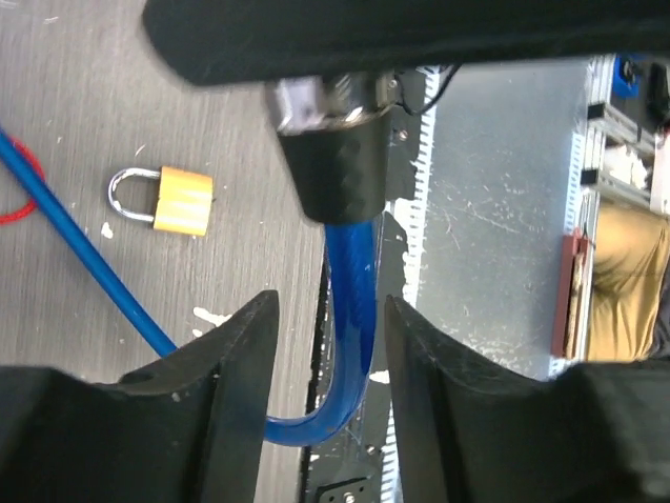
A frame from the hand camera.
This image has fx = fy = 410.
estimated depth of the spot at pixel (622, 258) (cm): 80
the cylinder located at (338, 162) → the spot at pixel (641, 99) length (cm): 372
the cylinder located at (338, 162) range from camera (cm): 8
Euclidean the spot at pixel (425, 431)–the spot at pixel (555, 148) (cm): 69
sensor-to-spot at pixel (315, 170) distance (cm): 8
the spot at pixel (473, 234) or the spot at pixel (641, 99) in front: spot at pixel (473, 234)
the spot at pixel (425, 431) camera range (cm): 8
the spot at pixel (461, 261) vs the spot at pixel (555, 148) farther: spot at pixel (555, 148)
